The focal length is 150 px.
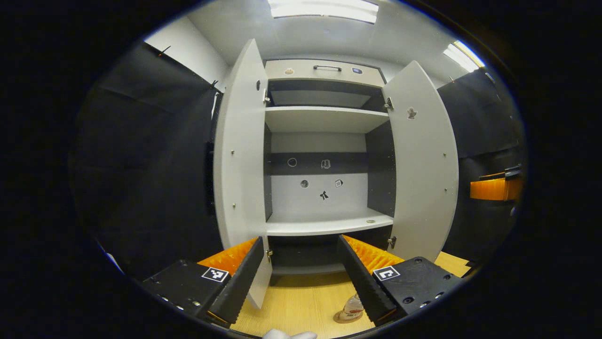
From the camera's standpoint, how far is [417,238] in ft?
1.042

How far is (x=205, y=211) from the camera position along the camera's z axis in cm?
81.4

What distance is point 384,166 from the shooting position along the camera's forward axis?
1.829ft

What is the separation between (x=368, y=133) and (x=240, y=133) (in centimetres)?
61.8

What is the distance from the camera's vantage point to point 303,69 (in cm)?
44.0

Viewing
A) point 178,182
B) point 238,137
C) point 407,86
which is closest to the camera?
point 238,137

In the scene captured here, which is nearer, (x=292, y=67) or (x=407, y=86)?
(x=407, y=86)

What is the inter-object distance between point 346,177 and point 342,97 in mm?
428

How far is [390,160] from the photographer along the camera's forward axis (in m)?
0.509

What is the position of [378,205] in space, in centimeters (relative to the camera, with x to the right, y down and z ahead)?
(32.7, 16.7, 60.0)

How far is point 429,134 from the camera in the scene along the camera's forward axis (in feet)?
0.964

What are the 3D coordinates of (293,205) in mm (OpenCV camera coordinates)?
(-50, 169, 683)

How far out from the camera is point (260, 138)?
393 millimetres

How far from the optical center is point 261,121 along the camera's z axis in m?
0.395

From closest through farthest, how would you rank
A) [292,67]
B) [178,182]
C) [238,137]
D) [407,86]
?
[238,137] < [407,86] < [292,67] < [178,182]

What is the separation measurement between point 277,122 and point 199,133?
2.022 ft

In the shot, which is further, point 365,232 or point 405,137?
point 365,232

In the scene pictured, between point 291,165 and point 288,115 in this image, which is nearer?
point 288,115

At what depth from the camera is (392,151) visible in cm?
48.9

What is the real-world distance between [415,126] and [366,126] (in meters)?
0.278

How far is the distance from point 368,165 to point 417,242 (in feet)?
1.574

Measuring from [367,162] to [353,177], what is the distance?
0.111 m

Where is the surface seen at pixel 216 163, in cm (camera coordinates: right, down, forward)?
(-12.1, -1.4, 18.6)
